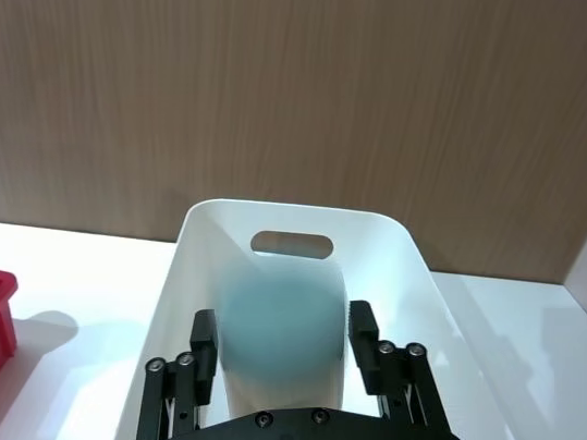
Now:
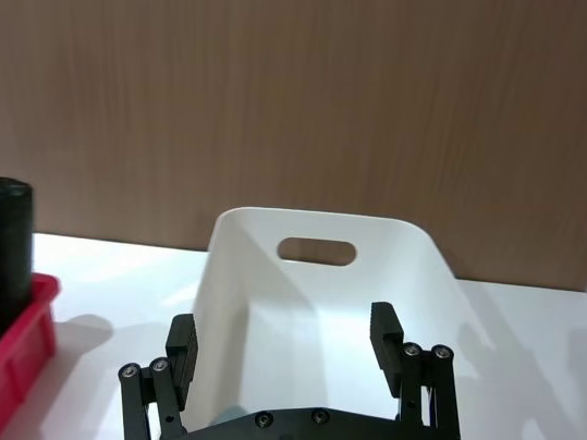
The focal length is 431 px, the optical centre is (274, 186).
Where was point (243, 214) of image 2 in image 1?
[215, 206]
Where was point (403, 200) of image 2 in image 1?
[382, 192]
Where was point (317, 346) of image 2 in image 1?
hidden
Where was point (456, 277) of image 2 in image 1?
[433, 270]
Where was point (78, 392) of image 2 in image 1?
[38, 395]
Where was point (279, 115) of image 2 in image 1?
[254, 102]
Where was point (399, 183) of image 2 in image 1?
[378, 174]
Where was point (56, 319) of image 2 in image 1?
[14, 317]
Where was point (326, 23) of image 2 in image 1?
[303, 5]
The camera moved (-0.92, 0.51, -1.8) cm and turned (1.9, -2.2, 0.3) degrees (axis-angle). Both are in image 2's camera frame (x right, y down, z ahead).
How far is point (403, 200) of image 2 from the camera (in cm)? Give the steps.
In image 1: (382, 192)
Lens distortion: small
Without the rotation = (382, 192) rotated by (-1.9, 2.2, -0.3) degrees = (400, 206)
Disparity in y = 206 − 200 = 6 px, too small to triangulate
Depth ≈ 48.2 cm
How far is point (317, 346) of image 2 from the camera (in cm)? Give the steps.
In image 1: hidden, so can't triangulate
Depth ≈ 40.6 cm
